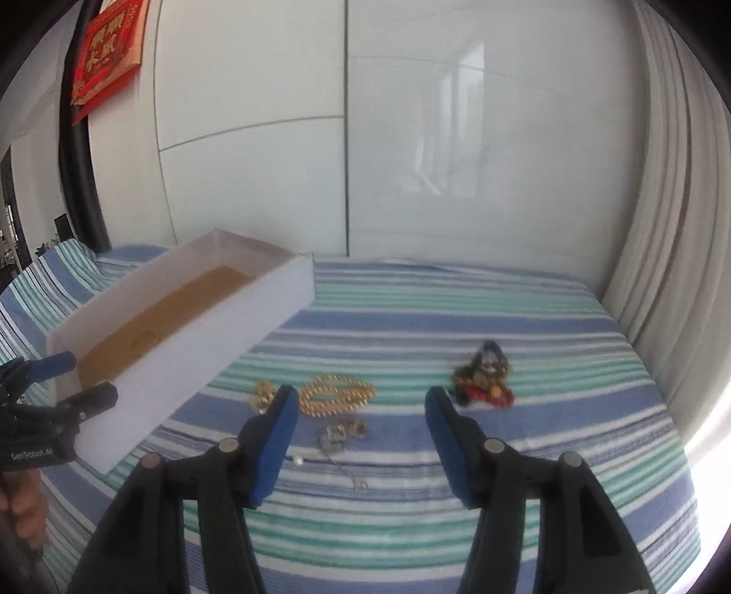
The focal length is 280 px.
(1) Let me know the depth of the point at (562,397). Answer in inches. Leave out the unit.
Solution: 12.8
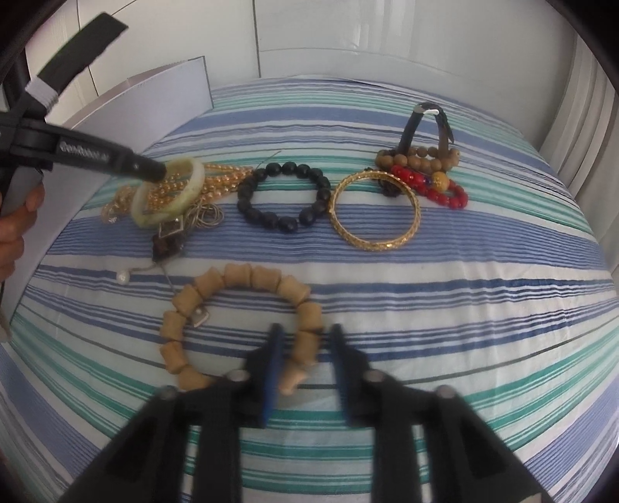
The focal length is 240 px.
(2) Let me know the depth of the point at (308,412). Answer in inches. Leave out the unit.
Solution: 4.0
